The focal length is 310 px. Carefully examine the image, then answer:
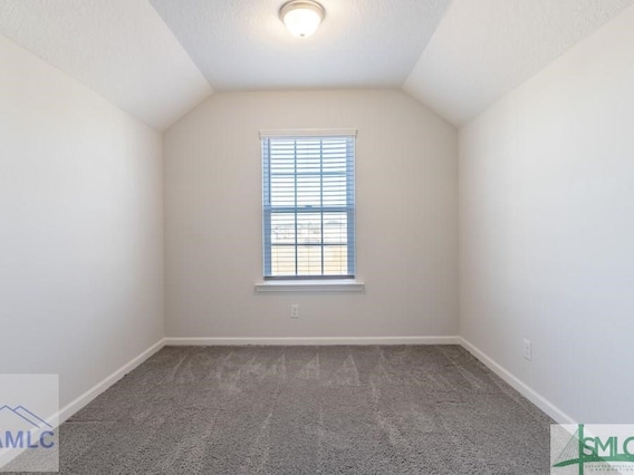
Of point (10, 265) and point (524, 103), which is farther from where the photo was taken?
point (524, 103)

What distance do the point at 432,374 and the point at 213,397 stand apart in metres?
1.71

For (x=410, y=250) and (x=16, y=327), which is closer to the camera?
(x=16, y=327)

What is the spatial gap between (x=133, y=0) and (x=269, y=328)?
2.78 meters

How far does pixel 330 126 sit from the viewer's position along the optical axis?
3.20m

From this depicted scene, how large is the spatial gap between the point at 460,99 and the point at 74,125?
3.01 m

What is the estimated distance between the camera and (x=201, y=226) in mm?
3214

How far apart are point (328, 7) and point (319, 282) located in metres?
2.30

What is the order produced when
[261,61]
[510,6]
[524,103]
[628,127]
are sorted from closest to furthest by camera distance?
[628,127], [510,6], [524,103], [261,61]

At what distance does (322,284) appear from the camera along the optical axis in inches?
126

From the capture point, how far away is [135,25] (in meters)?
1.99

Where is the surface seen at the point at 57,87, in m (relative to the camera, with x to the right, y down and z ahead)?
(-1.62, -0.94, 1.94)

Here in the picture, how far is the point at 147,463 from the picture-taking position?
5.19 ft

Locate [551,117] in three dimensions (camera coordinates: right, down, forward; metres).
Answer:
(1.45, -0.74, 1.94)

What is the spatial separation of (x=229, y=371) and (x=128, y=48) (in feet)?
8.28

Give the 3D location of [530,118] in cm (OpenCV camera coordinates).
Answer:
(145, -81, 214)

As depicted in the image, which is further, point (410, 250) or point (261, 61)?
point (410, 250)

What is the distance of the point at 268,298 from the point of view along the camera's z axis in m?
3.23

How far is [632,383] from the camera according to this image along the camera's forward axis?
1.45 meters

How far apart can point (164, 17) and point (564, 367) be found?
3308 millimetres

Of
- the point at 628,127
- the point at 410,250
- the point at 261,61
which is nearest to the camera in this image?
the point at 628,127

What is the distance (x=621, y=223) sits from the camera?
4.92 ft

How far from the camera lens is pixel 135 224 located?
9.09ft
